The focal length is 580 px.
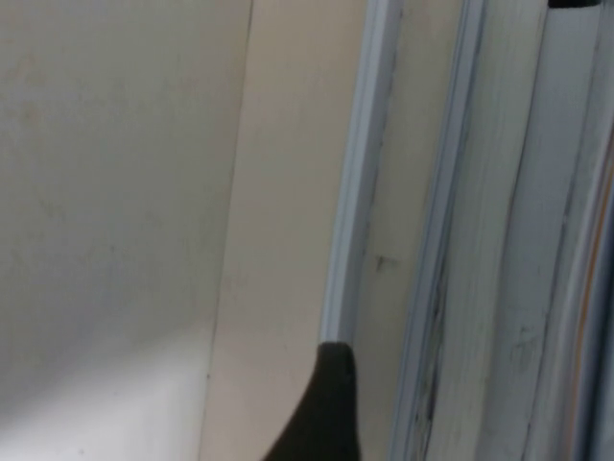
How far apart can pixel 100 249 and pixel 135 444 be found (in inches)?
2.22

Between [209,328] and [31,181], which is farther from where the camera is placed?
[209,328]

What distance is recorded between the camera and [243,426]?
0.177 m

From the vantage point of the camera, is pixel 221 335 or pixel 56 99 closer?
pixel 56 99

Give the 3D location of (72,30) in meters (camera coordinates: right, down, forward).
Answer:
(-0.044, -0.040, 0.111)

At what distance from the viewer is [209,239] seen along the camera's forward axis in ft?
0.559

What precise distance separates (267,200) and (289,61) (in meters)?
0.040

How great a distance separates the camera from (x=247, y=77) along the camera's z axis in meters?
0.173

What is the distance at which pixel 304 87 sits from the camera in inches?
6.43

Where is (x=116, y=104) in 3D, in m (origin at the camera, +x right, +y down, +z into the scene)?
(-0.040, -0.029, 0.126)

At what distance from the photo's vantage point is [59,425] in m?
0.124

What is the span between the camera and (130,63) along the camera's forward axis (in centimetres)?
12.8

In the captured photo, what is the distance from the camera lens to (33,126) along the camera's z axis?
106 millimetres

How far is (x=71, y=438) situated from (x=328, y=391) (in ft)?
0.229

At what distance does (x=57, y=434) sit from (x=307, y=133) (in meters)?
0.098

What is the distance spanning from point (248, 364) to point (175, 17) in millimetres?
99

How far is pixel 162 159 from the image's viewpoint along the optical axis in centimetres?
14.4

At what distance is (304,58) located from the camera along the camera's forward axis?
6.41 inches

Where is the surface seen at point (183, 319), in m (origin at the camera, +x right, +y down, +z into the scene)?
(-0.034, 0.023, 0.164)

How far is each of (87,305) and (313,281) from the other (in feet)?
0.203

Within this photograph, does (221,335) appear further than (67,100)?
Yes
